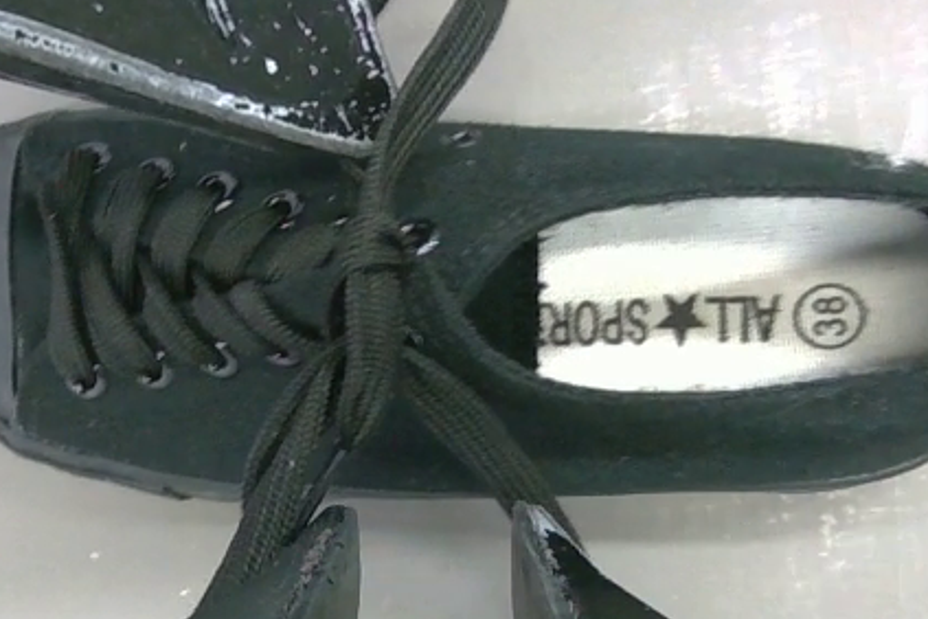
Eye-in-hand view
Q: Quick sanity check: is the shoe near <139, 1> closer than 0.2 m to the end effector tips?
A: yes
